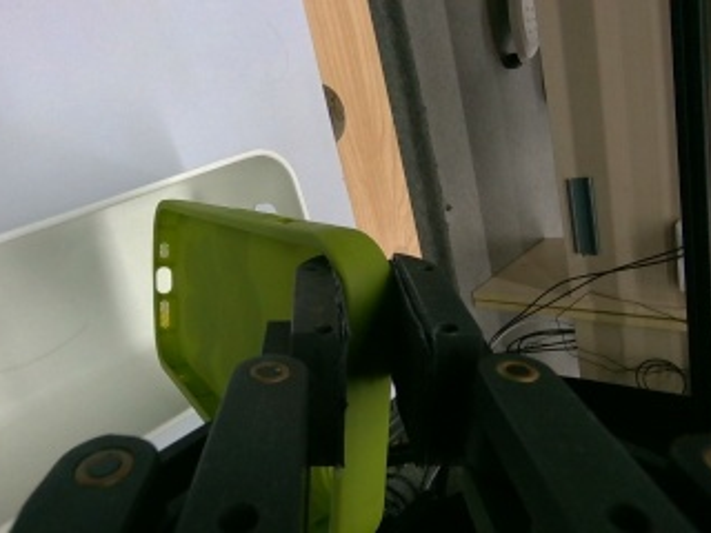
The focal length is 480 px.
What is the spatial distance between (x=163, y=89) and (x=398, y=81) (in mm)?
1180

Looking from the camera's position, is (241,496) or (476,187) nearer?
(241,496)

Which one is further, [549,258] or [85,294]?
[549,258]

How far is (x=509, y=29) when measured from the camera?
1756mm

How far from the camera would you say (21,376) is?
0.231 metres

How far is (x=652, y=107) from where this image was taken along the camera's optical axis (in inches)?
44.89

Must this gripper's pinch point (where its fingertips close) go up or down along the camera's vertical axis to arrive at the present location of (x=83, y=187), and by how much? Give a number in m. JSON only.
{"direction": "up", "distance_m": 0.049}

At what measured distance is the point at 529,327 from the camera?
1583mm

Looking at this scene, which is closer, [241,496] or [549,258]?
[241,496]

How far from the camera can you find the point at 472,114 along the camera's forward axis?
1612 millimetres

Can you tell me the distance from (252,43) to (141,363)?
22.0 centimetres

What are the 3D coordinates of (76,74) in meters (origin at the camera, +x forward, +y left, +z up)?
(0.246, 0.149, 0.103)

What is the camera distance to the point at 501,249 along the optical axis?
1.765 metres

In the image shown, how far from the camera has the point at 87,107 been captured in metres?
0.251

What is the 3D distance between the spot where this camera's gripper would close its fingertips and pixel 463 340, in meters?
0.041

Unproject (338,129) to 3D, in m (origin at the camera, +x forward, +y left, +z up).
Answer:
(0.411, 0.015, 0.116)

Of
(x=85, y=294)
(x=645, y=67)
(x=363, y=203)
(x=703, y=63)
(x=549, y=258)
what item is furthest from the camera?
(x=549, y=258)

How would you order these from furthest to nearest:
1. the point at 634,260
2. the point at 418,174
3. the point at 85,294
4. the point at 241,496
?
the point at 418,174 → the point at 634,260 → the point at 85,294 → the point at 241,496

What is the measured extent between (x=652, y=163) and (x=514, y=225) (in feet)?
2.176

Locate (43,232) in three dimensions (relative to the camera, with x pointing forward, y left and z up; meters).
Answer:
(0.235, 0.160, 0.018)

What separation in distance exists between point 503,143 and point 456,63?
35.5 cm

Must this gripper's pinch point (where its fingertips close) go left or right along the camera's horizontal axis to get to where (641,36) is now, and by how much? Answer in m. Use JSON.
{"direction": "right", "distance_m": 0.628}

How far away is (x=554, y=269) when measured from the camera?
66.49 inches

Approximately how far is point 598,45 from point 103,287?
1266 millimetres

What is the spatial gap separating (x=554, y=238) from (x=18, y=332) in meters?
2.010

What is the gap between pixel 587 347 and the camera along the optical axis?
1438mm

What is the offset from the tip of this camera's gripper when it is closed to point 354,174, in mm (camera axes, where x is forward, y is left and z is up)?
(312, 2, 87)
